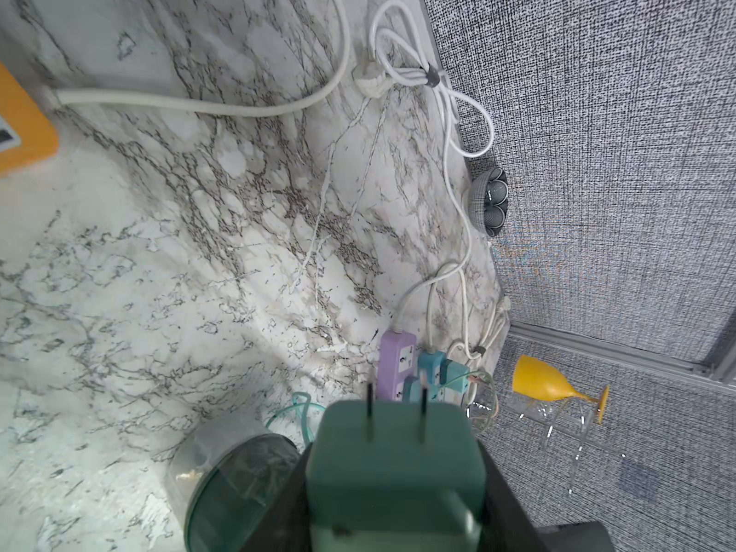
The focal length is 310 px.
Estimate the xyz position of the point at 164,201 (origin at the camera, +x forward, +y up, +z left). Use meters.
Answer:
(0.229, 0.049, 0.143)

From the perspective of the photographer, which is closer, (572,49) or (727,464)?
(572,49)

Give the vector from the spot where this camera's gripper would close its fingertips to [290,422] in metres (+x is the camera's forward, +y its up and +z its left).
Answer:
(0.246, -0.098, 0.090)

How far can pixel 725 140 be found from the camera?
36.9 centimetres

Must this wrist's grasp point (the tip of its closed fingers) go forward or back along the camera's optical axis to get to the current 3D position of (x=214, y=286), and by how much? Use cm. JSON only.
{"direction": "forward", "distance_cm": 16.8}

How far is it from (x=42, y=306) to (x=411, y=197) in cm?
38.1

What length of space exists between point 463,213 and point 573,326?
0.488 metres

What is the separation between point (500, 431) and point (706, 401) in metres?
0.444

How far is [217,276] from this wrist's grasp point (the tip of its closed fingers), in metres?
0.219

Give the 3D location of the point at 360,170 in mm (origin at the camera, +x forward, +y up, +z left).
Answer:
(365, 115, 7)

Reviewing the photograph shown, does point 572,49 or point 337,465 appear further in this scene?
point 572,49

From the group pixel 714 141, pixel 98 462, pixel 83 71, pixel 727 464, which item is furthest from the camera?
pixel 727 464

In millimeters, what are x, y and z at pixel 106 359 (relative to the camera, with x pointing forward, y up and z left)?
(218, -53, 176)

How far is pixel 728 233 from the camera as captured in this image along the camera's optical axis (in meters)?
0.439

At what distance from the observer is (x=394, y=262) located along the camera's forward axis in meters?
0.439

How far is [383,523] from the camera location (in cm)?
6.6

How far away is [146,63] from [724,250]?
761mm

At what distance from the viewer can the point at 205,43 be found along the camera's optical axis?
0.765 feet

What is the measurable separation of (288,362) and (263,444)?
95mm

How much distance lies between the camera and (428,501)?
0.064 meters

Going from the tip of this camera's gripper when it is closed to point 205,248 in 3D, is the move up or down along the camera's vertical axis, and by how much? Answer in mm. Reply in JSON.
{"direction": "up", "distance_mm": 72}

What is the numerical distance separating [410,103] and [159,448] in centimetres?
43.9

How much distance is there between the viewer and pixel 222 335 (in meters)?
0.273

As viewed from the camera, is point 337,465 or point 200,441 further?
point 200,441

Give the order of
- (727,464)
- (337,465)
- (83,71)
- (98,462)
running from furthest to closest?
(727,464) → (98,462) → (83,71) → (337,465)

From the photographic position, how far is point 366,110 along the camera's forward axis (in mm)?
359

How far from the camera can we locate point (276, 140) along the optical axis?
0.284m
